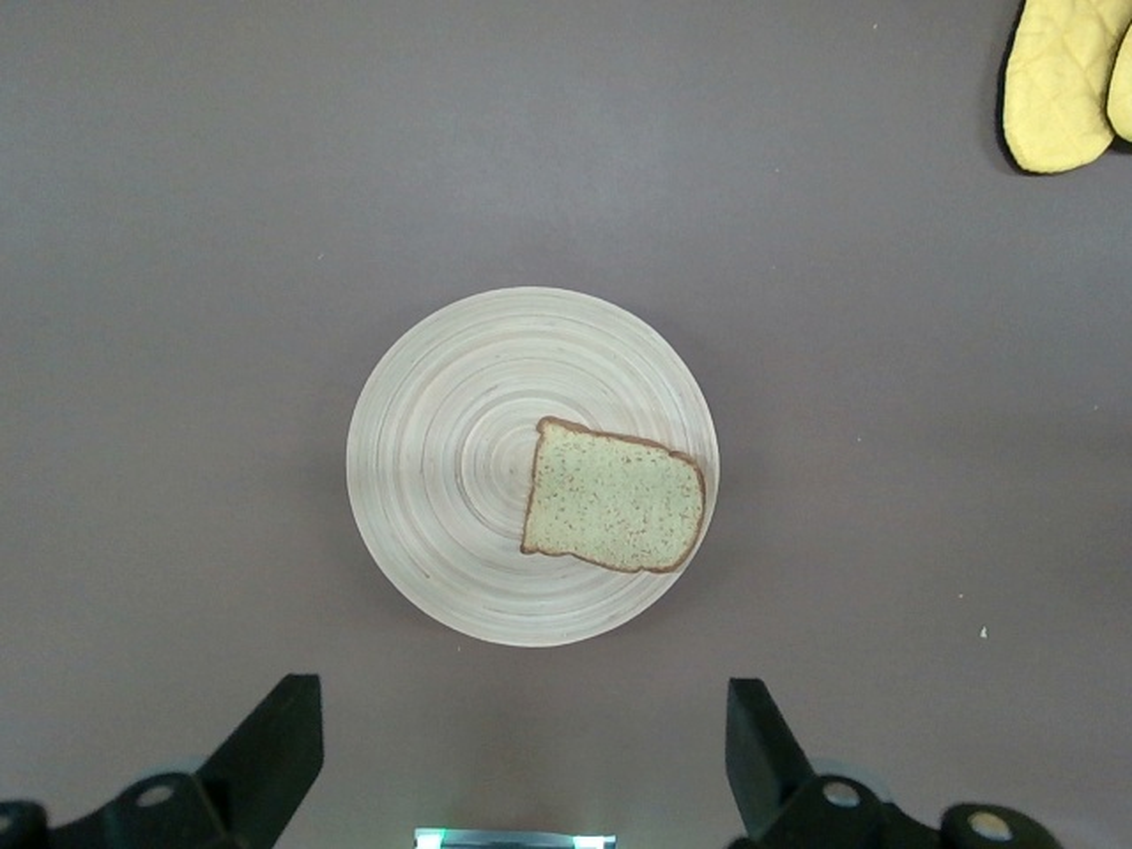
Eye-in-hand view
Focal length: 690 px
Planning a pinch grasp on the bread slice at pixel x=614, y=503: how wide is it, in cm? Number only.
13.7
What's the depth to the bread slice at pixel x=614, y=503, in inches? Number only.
21.6
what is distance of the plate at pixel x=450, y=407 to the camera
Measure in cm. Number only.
55.7
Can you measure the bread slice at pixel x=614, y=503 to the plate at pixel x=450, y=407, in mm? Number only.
153
